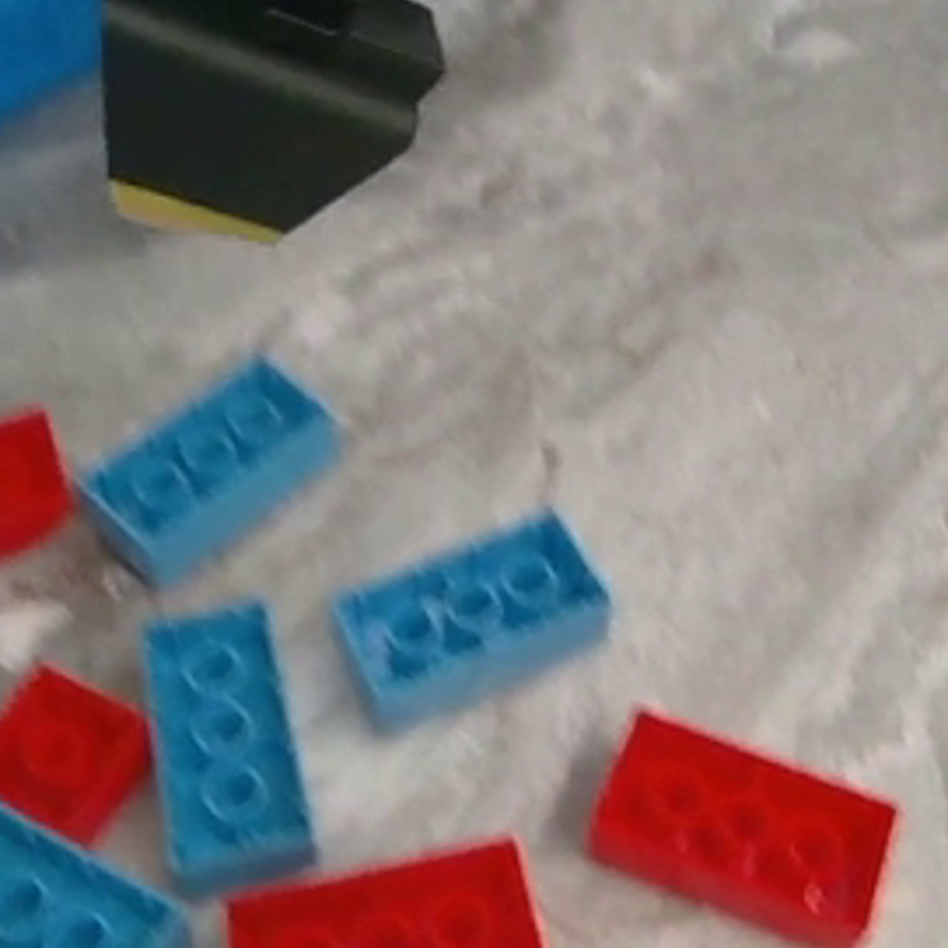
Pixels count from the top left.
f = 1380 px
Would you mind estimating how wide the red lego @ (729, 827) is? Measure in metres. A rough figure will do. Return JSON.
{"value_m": 0.03}
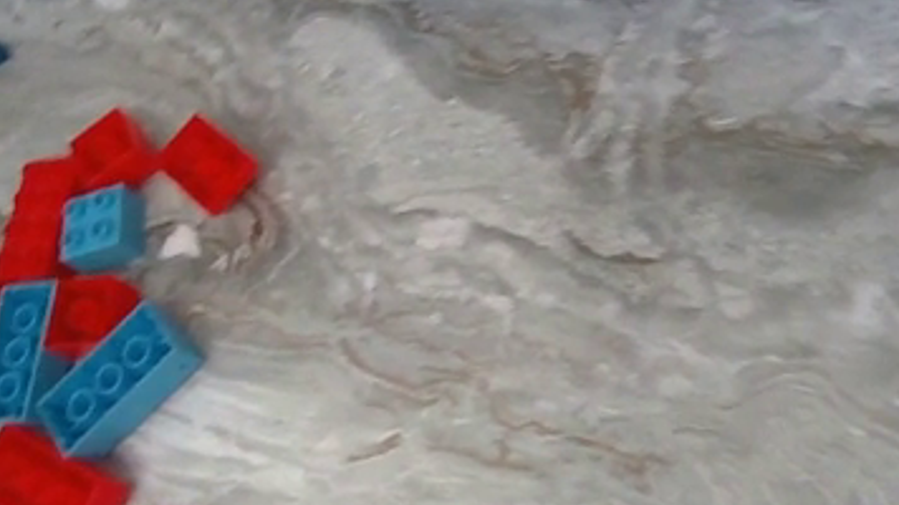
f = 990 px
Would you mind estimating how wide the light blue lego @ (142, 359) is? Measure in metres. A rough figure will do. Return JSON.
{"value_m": 0.04}
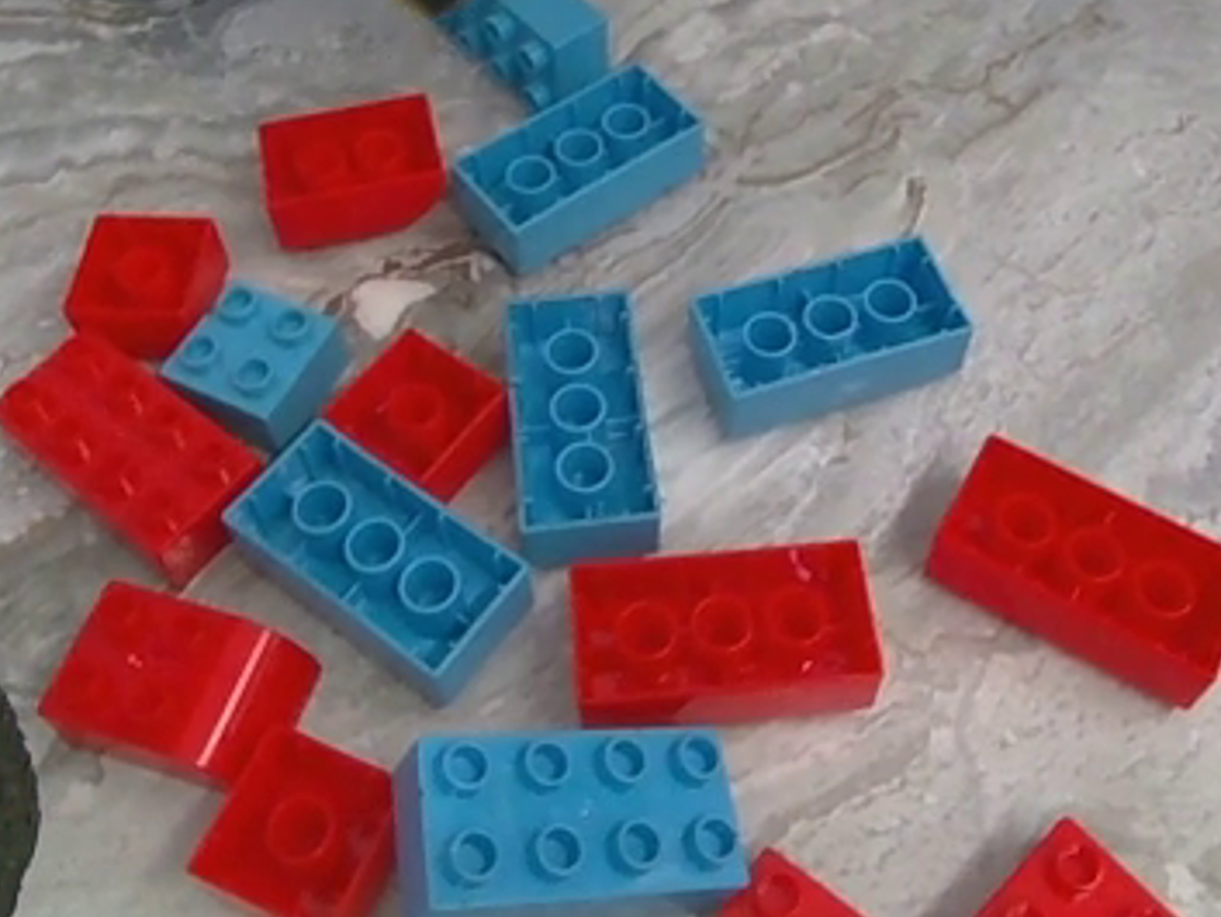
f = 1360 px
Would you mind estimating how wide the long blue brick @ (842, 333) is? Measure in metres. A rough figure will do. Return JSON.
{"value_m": 0.04}
